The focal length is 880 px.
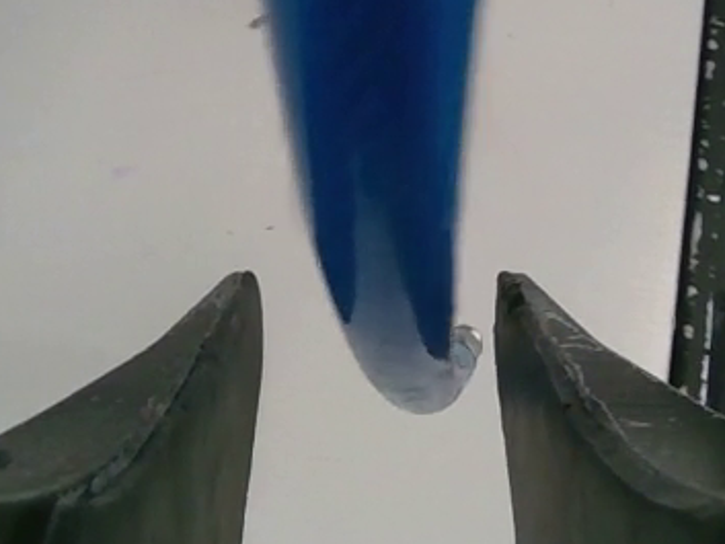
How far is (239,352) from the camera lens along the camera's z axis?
12.3 cm

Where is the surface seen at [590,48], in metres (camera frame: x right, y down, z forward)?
(0.113, -0.110, 0.424)

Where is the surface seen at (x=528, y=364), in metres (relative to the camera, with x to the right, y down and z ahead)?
(0.021, 0.012, 0.114)

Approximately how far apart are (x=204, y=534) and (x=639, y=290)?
31.2 centimetres

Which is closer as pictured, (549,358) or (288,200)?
(549,358)

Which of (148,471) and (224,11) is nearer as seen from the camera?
(148,471)

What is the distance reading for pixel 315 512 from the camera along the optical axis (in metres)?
0.360

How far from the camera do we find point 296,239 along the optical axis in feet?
1.305

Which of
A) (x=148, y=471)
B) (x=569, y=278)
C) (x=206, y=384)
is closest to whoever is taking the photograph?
(x=148, y=471)

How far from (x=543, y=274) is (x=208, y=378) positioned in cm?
30.0

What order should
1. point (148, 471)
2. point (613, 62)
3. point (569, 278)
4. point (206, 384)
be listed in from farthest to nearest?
point (613, 62), point (569, 278), point (206, 384), point (148, 471)

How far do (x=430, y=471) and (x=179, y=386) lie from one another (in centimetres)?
27.8

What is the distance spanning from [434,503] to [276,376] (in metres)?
0.083

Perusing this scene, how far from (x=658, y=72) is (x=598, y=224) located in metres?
0.088

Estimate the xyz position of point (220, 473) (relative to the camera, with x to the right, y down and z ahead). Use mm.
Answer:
(-17, 25, 112)

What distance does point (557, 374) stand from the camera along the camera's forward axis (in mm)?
99

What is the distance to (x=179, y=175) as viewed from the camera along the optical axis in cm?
41.0

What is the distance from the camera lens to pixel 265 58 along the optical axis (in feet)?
1.409

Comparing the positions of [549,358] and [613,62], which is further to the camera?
[613,62]

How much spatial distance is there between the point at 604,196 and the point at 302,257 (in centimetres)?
14.0

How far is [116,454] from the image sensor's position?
3.07 inches

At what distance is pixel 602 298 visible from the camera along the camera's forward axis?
0.382m

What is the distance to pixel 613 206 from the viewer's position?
396mm
